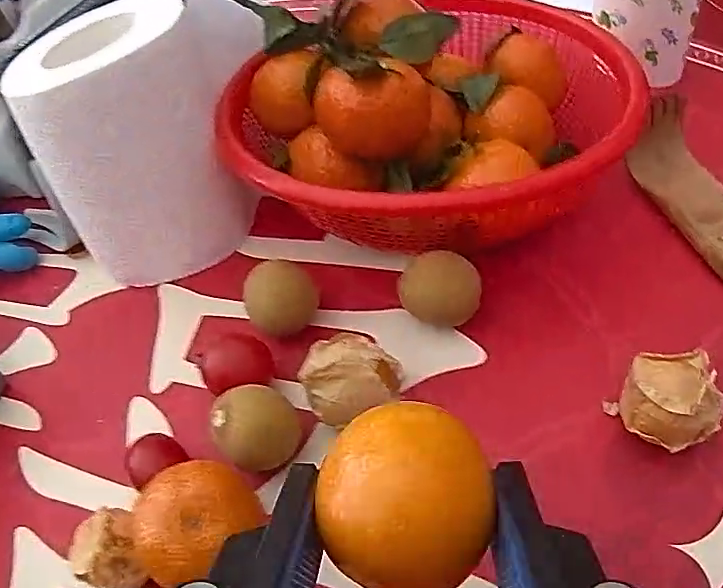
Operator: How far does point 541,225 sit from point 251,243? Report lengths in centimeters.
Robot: 11.7 cm.
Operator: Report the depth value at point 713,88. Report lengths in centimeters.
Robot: 28.8 cm.
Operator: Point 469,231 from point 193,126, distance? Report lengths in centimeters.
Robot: 10.6 cm.
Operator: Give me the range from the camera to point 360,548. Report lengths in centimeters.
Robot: 9.5 cm.
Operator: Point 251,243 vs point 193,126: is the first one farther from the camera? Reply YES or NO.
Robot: YES.
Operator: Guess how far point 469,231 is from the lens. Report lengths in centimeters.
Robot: 20.2 cm.
